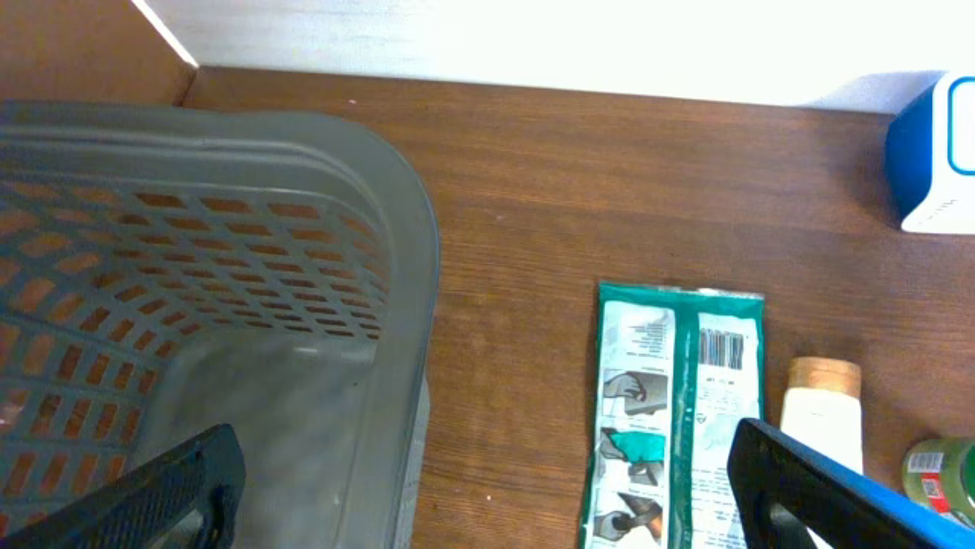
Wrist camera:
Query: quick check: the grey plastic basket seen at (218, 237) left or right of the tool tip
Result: Going by the photo, left.
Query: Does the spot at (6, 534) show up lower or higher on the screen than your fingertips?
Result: In the frame, the spot at (6, 534) appears lower than the fingertips.
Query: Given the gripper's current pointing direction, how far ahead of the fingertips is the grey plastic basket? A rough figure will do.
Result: Approximately 18cm.
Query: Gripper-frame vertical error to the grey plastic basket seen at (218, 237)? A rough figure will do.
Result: You'd move 3cm down.
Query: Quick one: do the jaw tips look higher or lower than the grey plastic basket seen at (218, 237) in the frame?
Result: In the frame, the jaw tips appear lower than the grey plastic basket seen at (218, 237).
